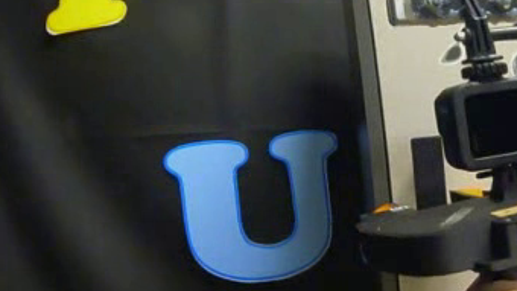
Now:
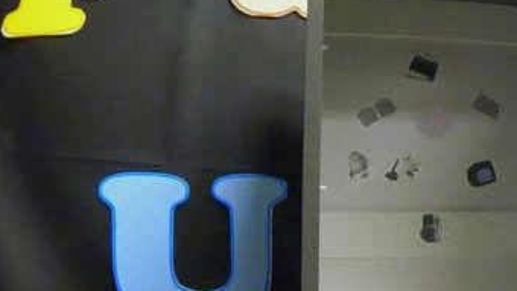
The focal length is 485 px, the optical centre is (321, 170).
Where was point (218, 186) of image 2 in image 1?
[274, 145]
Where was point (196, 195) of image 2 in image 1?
[255, 156]
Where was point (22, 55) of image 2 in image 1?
[70, 49]
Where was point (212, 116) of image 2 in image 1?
[260, 82]
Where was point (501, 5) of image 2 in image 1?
out of view
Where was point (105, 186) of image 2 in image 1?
[170, 159]
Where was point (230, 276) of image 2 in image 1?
[294, 227]
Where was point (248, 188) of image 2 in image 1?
[301, 143]
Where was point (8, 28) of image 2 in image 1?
[53, 26]
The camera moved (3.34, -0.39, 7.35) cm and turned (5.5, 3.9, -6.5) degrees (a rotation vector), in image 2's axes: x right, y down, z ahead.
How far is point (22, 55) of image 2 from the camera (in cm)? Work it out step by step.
Match in image 1: (70, 49)
Lens distortion: too large to triangulate
Estimated depth ≈ 75.8 cm
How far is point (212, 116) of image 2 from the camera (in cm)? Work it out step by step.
Match in image 1: (260, 82)
Lens distortion: too large to triangulate
Estimated depth ≈ 82.1 cm
